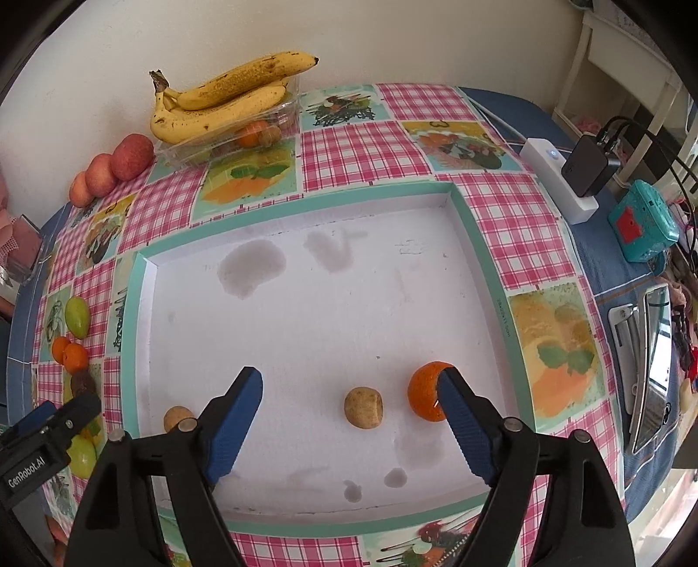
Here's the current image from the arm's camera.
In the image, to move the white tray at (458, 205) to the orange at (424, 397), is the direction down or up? down
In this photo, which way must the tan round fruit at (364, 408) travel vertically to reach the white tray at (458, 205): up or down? up
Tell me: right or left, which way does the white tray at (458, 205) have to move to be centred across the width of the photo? left
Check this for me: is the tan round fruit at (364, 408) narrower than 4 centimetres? yes
